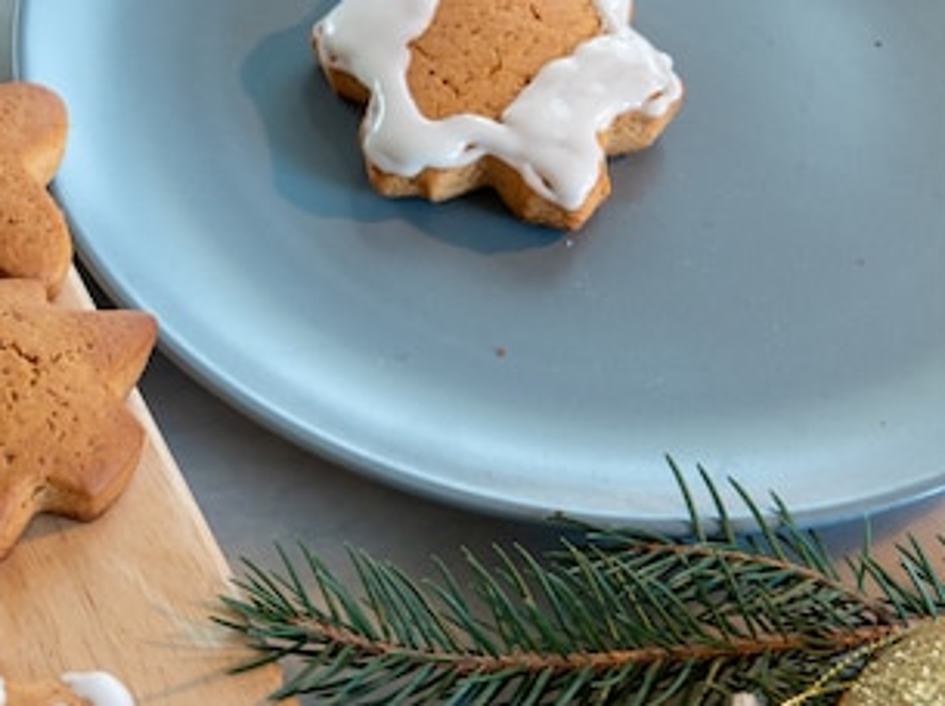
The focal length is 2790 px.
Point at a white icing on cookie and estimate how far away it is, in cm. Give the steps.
Location: (543, 100)
Edges: (314, 29), (670, 106)
Size in pixels = √((670 - 314)² + (106 - 29)²) = 364 px
Real size ≈ 8.2 cm
Distance from the camera = focal length · real size / size in pixels = 2790 · 8.2 / 364 = 62.9 cm
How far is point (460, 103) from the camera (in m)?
0.631
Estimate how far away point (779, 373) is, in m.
0.593
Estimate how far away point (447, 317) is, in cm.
60.4
